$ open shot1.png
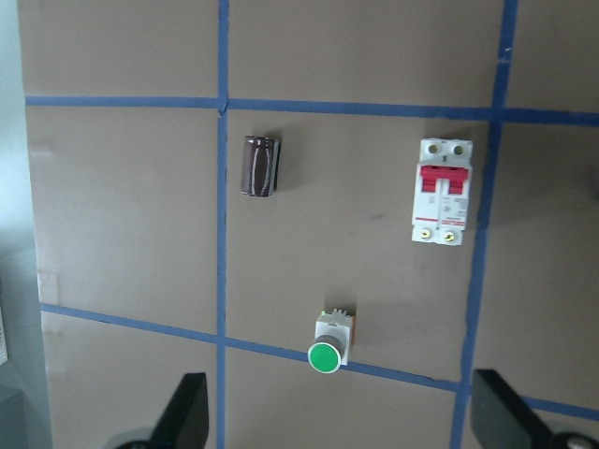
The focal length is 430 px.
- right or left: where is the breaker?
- right
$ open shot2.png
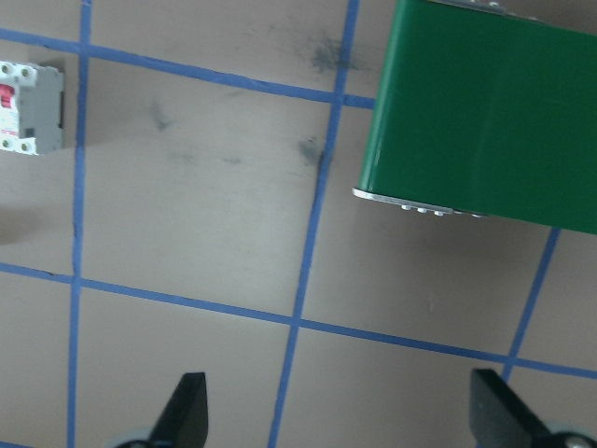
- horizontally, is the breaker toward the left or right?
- left
